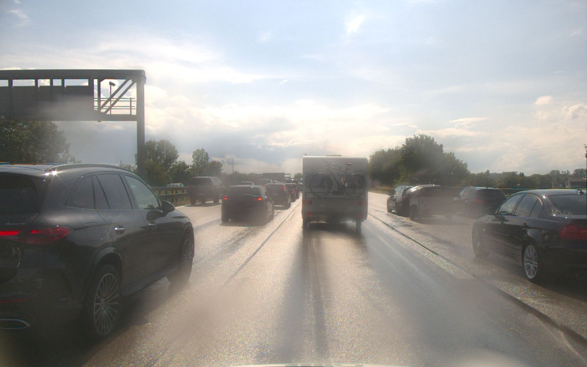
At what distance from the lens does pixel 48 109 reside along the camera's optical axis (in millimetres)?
31086

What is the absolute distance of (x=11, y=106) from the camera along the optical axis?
30184 millimetres

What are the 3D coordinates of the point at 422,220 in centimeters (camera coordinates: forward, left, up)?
(2064, -521, -160)

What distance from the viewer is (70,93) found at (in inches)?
1227

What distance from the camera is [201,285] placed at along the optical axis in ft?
24.0

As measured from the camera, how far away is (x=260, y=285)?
731 cm

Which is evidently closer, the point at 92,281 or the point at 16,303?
the point at 16,303

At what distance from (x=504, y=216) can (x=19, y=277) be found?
26.7 feet

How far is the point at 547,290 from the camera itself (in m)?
7.23

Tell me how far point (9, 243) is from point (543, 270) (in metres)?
7.15

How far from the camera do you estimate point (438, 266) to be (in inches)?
367

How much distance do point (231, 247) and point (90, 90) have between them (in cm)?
2357

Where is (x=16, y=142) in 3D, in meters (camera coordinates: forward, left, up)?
(52.23, 29.77, 3.82)

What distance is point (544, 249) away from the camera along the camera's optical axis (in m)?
7.54

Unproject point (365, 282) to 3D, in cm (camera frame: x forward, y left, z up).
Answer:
(769, -105, -151)

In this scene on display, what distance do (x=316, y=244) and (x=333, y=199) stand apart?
4.76 feet

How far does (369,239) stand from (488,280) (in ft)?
26.5

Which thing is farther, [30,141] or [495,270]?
[30,141]

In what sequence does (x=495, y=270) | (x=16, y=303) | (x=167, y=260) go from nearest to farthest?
(x=16, y=303), (x=167, y=260), (x=495, y=270)

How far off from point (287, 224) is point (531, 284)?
11.7 metres

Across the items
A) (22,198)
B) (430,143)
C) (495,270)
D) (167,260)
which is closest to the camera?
(22,198)

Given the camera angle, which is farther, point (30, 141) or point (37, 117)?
point (30, 141)

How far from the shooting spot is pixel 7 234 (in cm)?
367
